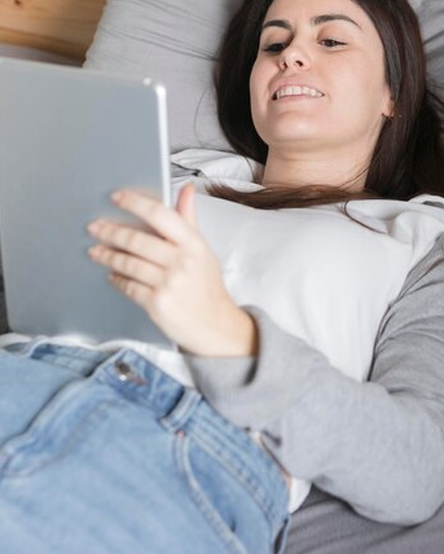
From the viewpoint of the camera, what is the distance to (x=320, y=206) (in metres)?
1.25

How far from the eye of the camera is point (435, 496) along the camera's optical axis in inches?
40.8

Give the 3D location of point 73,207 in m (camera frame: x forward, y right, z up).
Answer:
(0.96, -0.14, 0.06)

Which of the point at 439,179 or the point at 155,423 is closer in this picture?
the point at 155,423

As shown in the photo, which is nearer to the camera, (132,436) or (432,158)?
(132,436)

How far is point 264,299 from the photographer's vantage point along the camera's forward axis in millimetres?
1079

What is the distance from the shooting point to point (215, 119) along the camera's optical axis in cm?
156

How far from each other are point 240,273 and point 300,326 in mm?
88

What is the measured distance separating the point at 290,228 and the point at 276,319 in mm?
114

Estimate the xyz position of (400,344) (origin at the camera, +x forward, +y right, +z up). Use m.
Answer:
(1.11, 0.19, -0.07)

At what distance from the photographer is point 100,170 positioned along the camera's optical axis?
92 centimetres

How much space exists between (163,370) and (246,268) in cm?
16

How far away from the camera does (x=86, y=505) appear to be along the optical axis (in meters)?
0.90

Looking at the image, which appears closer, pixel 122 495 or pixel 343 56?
pixel 122 495

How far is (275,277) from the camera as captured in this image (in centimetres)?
109

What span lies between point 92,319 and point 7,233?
0.40ft

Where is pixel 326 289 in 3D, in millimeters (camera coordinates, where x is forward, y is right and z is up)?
(1089, 109, -13)

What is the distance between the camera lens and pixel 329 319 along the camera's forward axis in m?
1.08

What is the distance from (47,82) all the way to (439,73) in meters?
0.74

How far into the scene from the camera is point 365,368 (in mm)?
1121

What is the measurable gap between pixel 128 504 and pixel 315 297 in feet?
0.98
